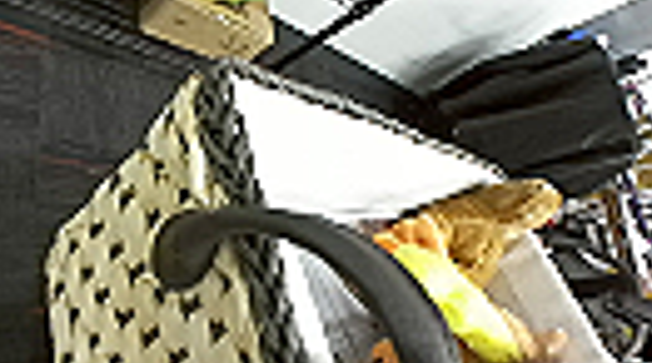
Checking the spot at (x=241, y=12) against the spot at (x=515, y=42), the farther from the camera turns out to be the spot at (x=515, y=42).
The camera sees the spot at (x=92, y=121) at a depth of 107 centimetres.
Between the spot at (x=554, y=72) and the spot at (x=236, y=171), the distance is 166 centimetres.
